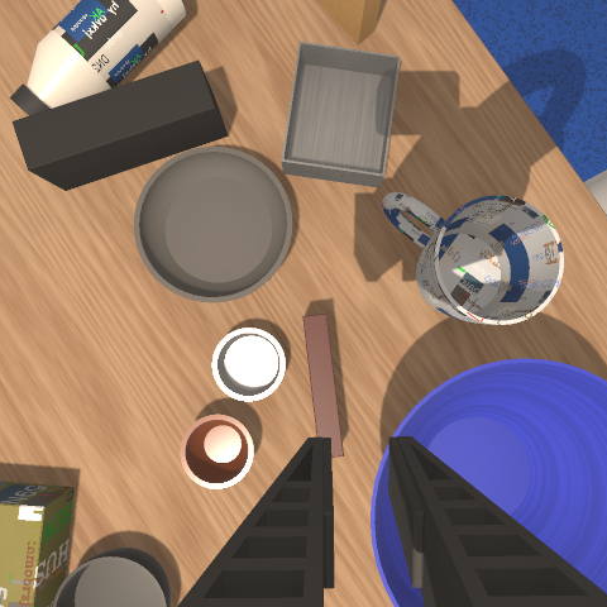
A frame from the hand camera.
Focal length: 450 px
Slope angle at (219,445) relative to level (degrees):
0 deg
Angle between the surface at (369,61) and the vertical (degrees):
0 deg
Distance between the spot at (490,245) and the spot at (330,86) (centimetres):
17.3 cm
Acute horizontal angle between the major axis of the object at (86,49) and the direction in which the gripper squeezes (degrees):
47 deg
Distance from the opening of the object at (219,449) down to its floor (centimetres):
2.0 cm
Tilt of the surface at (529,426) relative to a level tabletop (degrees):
55 deg
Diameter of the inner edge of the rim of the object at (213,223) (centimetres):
10.4 cm
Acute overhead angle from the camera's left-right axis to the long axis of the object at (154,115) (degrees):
19 deg
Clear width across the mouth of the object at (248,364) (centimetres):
4.4 cm
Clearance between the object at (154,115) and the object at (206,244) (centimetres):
1.1 cm
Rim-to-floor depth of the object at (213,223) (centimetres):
1.8 cm
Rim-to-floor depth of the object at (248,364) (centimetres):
1.3 cm
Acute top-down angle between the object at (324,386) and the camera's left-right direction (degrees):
83 deg
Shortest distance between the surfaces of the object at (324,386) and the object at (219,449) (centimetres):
4.4 cm
